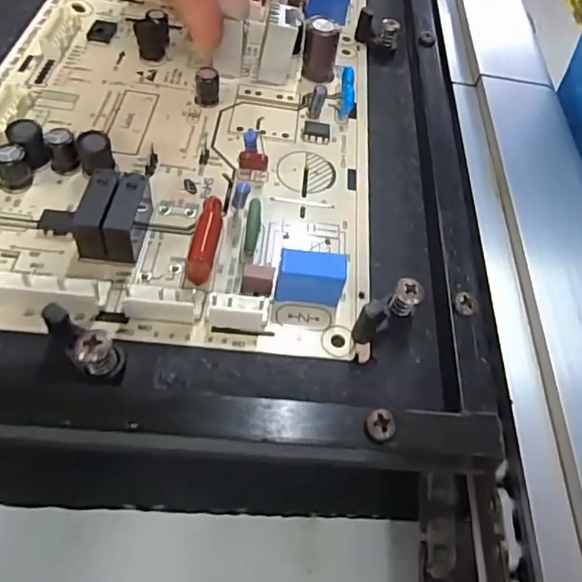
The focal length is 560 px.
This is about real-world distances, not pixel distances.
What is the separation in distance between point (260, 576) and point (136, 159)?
159mm

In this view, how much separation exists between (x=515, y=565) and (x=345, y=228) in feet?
0.324

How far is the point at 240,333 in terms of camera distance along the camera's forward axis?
0.511ft

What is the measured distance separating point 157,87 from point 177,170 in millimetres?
42

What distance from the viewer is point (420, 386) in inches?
5.99

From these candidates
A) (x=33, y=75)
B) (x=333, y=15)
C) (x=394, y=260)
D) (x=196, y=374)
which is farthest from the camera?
(x=333, y=15)

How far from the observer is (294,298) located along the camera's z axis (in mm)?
162

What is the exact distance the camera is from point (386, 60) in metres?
0.228

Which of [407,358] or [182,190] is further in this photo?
[182,190]

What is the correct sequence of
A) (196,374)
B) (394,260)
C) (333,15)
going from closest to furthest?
(196,374), (394,260), (333,15)

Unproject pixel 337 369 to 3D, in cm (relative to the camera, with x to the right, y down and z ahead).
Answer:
(1.3, 2.0, 15.3)

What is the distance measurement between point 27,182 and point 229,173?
5.8cm

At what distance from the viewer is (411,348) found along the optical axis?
16.0cm

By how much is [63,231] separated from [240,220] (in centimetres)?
4.9

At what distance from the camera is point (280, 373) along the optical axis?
15.1 cm

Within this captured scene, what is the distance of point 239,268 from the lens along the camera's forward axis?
166mm

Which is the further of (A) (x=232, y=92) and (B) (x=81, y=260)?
(A) (x=232, y=92)

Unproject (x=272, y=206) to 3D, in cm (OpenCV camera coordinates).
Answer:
(-0.6, -2.7, 17.8)

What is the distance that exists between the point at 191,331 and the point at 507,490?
0.090 m

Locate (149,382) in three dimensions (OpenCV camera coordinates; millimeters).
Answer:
(-34, 21, 147)

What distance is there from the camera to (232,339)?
0.154 metres

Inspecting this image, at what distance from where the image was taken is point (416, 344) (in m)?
0.161

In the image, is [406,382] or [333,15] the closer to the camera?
[406,382]
